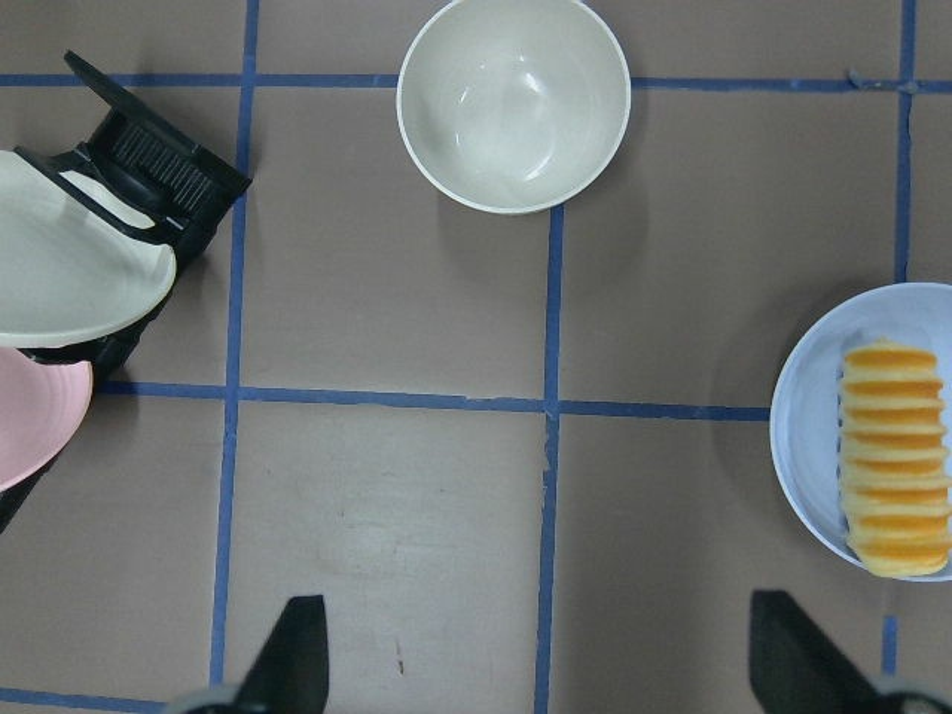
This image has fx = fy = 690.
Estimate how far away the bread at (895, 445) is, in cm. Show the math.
Actual size ≈ 15.0 cm
Edge pixels: (895, 342), (895, 576)
Size in the image = 576 − 342 = 234 px
Depth = focal length × actual size ÷ size in the image = 690 × 15.0 ÷ 234 = 44.2 cm
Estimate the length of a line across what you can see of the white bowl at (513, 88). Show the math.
Actual size ≈ 15.0 cm
Edge pixels: (397, 107), (629, 107)
Size in the image = 629 − 397 = 232 px
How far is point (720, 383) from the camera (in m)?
0.50
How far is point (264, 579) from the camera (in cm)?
51.5
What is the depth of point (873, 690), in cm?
11.4
